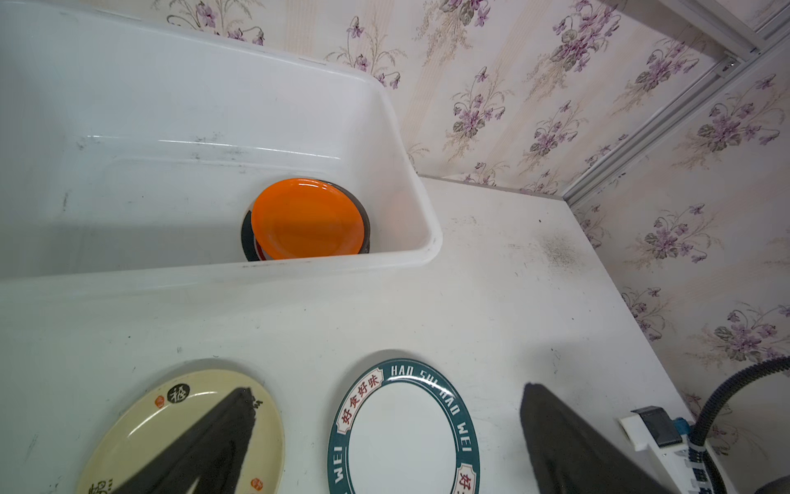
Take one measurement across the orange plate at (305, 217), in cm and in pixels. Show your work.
Actual size ≈ 14.7 cm
Opposite edges: (251, 221), (360, 213)
Size in pixels = √((360 - 251)² + (221 - 213)²) = 109 px
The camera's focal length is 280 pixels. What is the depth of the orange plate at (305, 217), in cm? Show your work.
Distance from the camera = focal length × actual size / size in pixels = 280 × 14.7 / 109 = 37.8 cm
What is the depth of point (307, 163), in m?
0.48
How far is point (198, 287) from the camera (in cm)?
19.8
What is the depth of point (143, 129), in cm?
38.2
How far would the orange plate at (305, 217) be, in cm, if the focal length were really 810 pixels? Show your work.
Distance from the camera = focal length × actual size / size in pixels = 810 × 14.7 / 109 = 109.2 cm
